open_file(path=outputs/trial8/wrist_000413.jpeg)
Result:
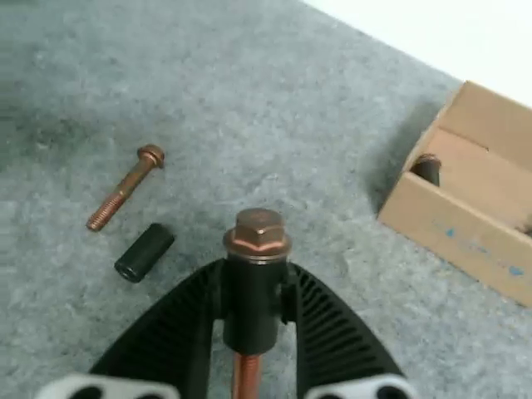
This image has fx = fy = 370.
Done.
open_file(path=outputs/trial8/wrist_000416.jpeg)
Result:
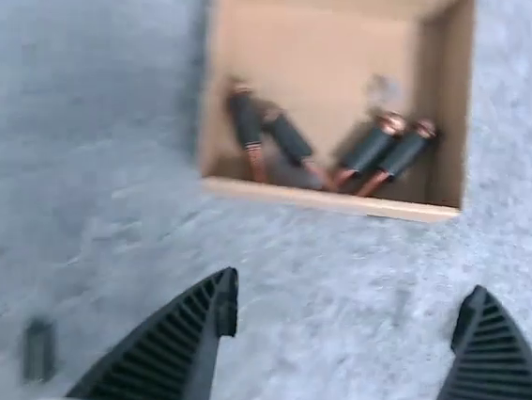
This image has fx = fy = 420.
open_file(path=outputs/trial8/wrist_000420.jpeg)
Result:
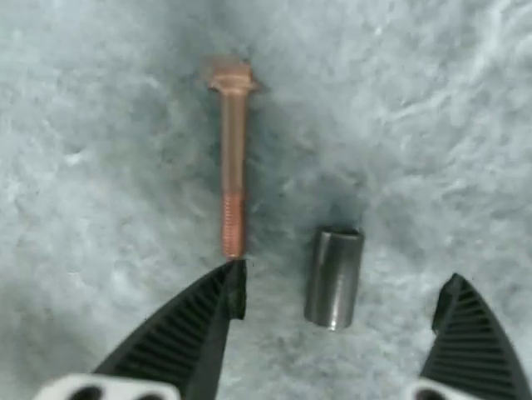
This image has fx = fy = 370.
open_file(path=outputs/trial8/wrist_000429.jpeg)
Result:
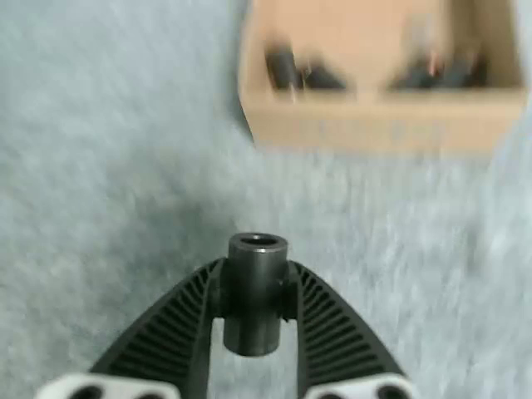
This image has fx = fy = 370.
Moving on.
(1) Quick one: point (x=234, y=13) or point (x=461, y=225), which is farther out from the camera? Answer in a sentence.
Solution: Point (x=234, y=13) is the more distant one.
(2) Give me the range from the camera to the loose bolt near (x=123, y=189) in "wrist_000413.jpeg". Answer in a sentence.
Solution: It's roughly 25.0 centimeters from the lens.
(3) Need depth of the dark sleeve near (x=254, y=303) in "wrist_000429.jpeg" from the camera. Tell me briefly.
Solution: Around 11.1 centimeters.
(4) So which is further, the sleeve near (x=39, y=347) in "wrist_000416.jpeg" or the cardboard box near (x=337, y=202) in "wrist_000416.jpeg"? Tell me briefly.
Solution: The sleeve, by depth.
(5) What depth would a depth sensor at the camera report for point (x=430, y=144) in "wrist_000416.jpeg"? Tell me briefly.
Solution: 29.0 centimeters.
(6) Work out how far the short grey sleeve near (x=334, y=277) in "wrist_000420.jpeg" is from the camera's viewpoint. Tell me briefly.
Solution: 12.7 centimeters or so.
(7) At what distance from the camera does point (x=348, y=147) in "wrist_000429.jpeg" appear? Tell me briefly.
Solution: 24.4 centimeters or so.
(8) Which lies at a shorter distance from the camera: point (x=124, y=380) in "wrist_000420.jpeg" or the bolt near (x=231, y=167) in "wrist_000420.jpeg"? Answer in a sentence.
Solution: Pretty sure it's point (x=124, y=380) in "wrist_000420.jpeg".
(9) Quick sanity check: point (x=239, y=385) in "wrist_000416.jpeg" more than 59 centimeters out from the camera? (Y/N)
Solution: N
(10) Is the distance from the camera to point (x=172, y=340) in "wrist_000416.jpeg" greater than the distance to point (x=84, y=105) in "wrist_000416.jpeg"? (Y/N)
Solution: N
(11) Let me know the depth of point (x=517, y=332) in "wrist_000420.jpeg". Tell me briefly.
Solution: Maybe 12.7 centimeters.
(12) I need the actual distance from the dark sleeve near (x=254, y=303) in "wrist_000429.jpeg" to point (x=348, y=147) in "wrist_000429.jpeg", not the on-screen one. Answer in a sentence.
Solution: I get 15.8 centimeters.
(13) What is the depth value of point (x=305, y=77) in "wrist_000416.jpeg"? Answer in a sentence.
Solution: That's 30.6 centimeters.
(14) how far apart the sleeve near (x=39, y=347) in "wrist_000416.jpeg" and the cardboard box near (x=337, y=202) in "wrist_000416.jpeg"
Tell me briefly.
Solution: Straight line: 22.4 centimeters.
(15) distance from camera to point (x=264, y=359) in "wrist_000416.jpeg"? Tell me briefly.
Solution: 28.8 centimeters.
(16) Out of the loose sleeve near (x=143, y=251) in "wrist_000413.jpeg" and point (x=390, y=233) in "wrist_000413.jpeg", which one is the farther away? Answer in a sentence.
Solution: Point (x=390, y=233) in "wrist_000413.jpeg" is further.
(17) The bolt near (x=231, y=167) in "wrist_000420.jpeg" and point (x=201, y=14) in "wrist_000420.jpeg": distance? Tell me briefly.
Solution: Just about 5.8 centimeters.
